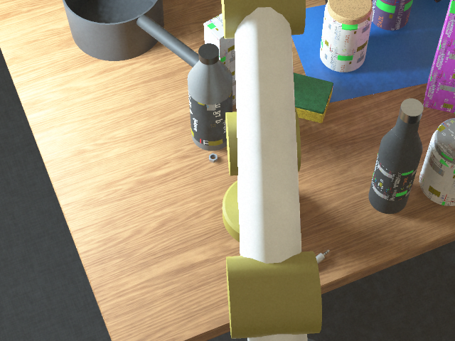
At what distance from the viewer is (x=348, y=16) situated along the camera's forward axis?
55.73 inches

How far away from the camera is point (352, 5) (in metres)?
1.43

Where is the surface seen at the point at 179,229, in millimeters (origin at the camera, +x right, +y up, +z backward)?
(-73, -89, -1362)

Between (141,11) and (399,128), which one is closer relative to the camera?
(399,128)

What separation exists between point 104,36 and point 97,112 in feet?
0.42

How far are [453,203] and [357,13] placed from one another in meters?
0.33

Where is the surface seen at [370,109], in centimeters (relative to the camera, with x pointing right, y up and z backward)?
(23.7, 10.1, -148.2)

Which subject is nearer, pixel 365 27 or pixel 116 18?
pixel 365 27

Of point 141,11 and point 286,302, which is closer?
point 286,302

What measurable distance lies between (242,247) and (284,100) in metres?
0.17

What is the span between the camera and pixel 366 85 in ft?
4.95

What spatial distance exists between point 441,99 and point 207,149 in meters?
0.39

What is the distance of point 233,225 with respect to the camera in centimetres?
132.5

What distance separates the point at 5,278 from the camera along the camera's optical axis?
2.21m

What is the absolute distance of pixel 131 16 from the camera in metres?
1.59

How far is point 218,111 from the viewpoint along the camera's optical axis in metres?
1.35

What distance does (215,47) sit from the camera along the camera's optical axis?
1.29 m
